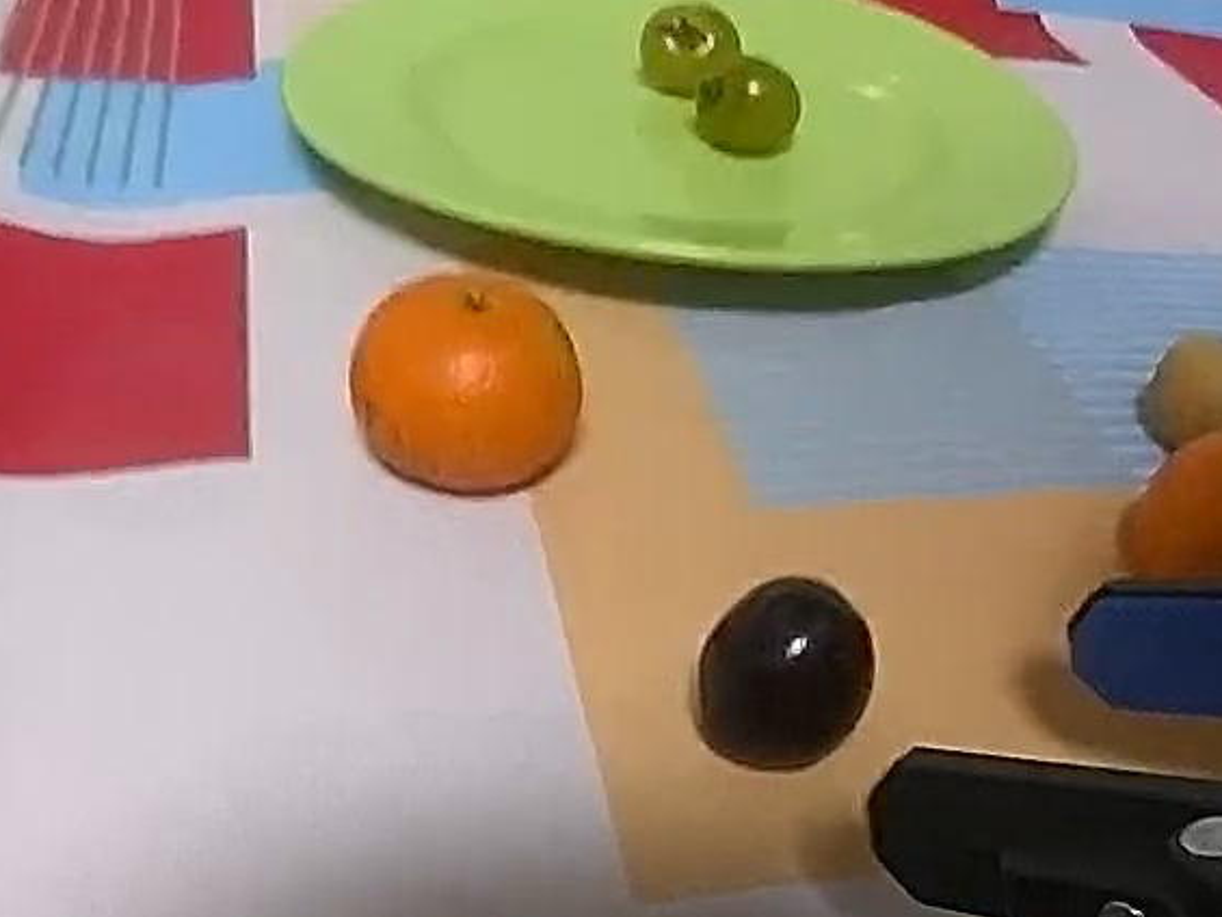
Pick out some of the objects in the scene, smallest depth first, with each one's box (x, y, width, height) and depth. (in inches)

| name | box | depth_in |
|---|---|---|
| black oval fruit | [694, 577, 180, 193] | 7.2 |
| small orange fruit | [348, 270, 234, 225] | 8.7 |
| black oval fruit | [638, 2, 104, 95] | 13.7 |

